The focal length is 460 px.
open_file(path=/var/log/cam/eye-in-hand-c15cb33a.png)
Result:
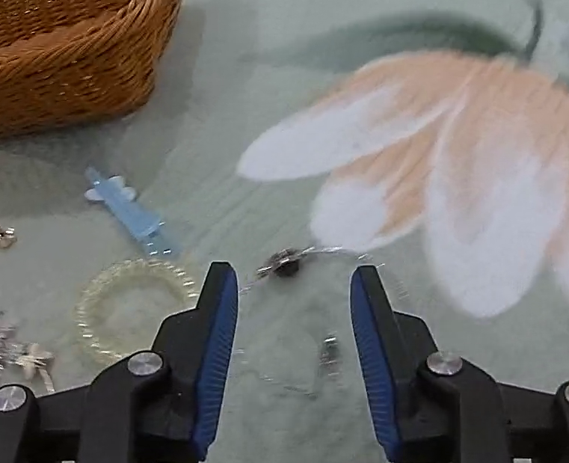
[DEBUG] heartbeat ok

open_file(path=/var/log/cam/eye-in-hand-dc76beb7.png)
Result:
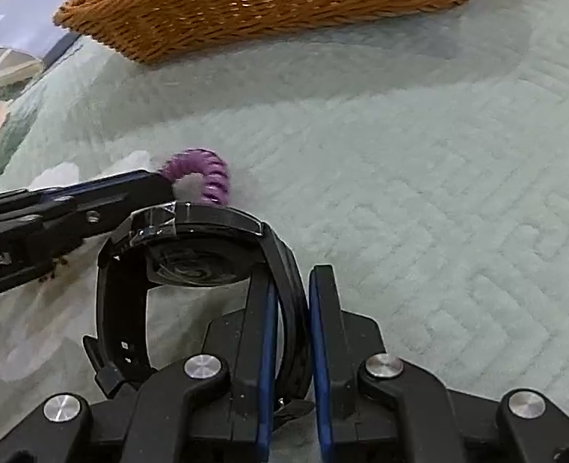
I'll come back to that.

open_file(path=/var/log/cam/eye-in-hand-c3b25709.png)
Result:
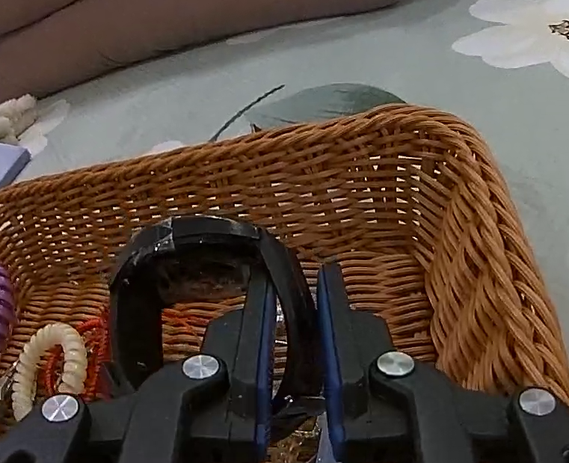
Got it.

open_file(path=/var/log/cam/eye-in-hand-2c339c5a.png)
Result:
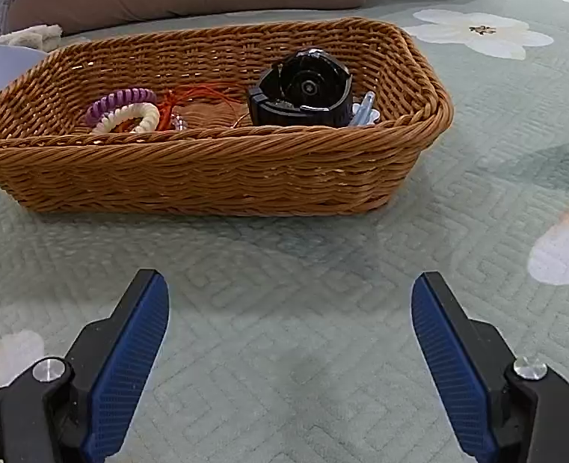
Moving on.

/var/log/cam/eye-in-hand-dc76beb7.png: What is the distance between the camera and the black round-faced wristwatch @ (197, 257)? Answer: Approximately 12.4cm.
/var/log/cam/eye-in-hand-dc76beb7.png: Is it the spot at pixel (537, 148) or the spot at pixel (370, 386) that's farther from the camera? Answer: The spot at pixel (537, 148) is farther.
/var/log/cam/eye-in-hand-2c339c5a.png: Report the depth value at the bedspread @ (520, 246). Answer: Maybe 21.3cm.
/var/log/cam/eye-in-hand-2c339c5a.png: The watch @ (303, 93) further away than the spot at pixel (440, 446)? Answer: yes
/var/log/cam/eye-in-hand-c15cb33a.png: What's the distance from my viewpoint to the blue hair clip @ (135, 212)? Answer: Roughly 20.0cm from the viewpoint.
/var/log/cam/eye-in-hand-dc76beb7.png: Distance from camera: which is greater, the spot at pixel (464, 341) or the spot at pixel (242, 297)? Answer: The spot at pixel (242, 297) is the farther one.
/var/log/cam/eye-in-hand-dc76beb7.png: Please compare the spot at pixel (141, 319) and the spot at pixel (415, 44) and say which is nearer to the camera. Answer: Should be the spot at pixel (141, 319).
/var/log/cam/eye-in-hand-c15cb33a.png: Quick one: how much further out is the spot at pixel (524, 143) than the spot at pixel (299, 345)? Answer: My estimate is 3.0cm.
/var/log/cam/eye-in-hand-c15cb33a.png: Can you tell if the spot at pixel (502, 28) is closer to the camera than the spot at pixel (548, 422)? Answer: no
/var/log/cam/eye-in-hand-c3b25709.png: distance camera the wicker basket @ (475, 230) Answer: Roughly 14.6cm.
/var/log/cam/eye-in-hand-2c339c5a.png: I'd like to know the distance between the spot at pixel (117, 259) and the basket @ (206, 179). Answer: roughly 6.5cm
